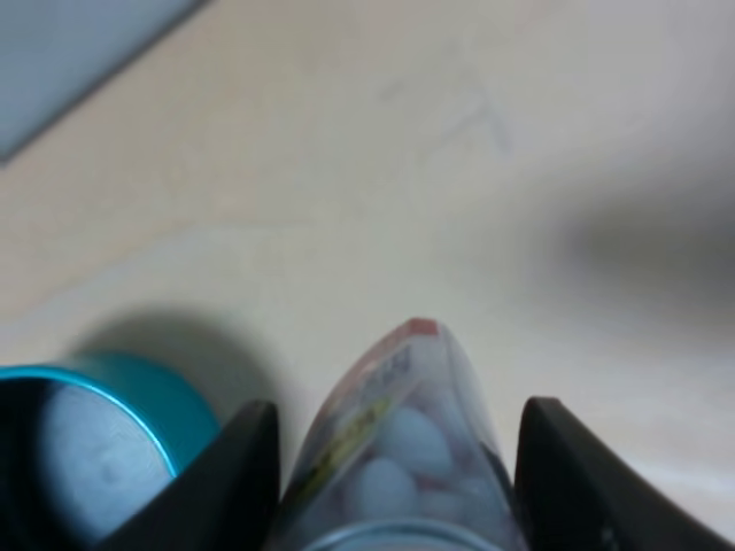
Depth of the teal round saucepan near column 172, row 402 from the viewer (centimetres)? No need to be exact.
27cm.

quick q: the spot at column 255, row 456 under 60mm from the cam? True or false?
False.

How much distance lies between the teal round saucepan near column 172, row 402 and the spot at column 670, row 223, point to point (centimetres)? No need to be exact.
20cm.

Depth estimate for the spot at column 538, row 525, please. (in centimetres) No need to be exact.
11cm.

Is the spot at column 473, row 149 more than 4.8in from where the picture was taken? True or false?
True.

